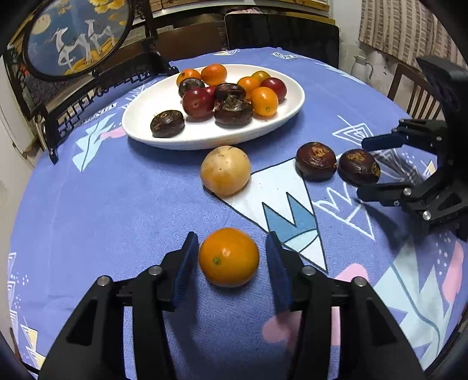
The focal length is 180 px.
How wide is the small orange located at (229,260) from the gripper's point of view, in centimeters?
Side to side, the width of the small orange located at (229,260) is about 3.5 centimeters.
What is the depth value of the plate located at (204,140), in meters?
The plate located at (204,140) appears at a camera distance of 0.143 meters.
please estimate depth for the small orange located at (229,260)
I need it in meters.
In camera coordinates, the small orange located at (229,260) has a depth of 0.089 meters.
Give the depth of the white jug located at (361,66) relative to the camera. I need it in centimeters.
The camera sees the white jug located at (361,66) at a depth of 79.0 centimeters.
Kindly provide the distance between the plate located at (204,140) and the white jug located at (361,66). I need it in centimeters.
The 3D distance between the plate located at (204,140) and the white jug located at (361,66) comes to 144.5 centimeters.
